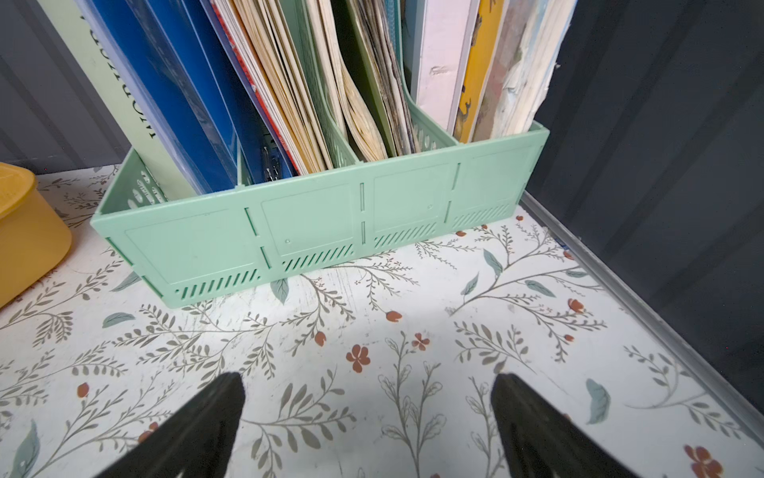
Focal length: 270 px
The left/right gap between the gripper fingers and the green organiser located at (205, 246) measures 0.12 metres to the left.
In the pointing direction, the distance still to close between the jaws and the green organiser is 0.10 metres.
